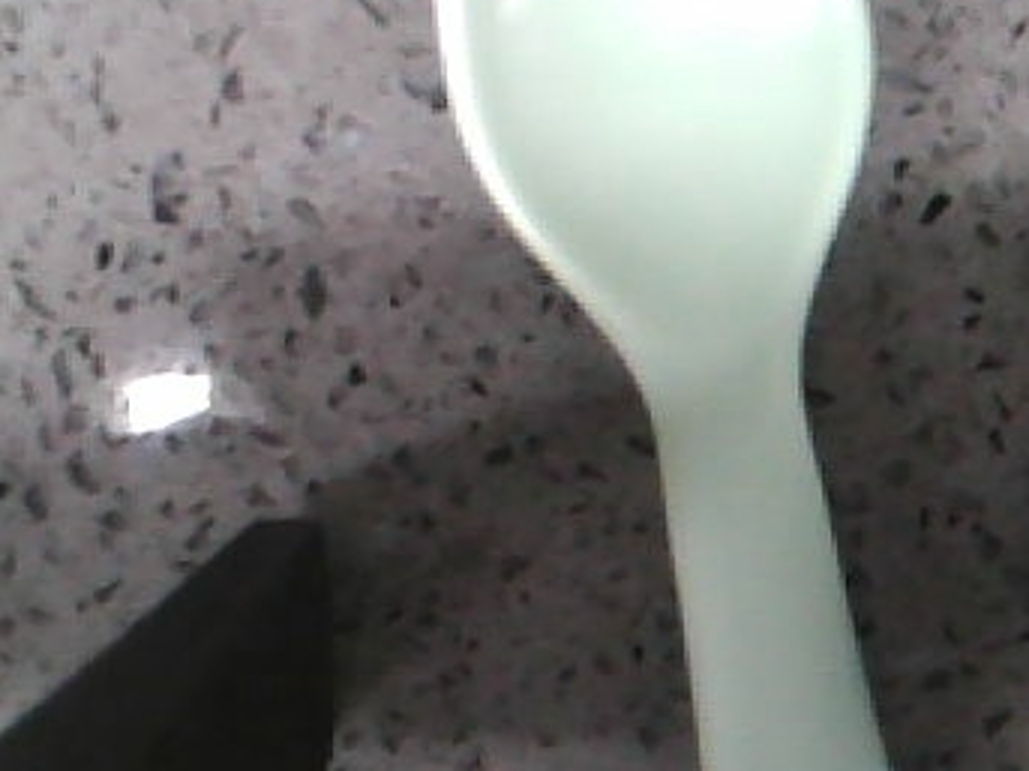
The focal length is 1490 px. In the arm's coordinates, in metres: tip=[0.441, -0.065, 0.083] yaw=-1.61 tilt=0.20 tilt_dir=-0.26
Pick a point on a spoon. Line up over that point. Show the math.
Spoon: at (661, 112)
Going straight down, the gripper lands at: (681, 590)
Gap right in the image: about -0.003 m
Gap up in the image: about 0.039 m
Image right, in the arm's axes = (cos(yaw), sin(yaw)) = (cos(-1.61), sin(-1.61)) = (-0.039, -0.999)
Image up, in the arm's axes = (-sin(yaw), cos(yaw)) = (0.999, -0.039)
Move = gap right * image right + gap up * image up = -0.003 * (-0.039, -0.999) + 0.039 * (0.999, -0.039) = (0.039, 0.001) m
New position = tip + move = (0.441, -0.065) + (0.039, 0.001) = (0.480, -0.064) m
Distance to move = sqrt(0.039^2 + 0.001^2) = 0.039 m
Lined up to begin with (within 0.02 m)? 0.039 >= 0.02, so no
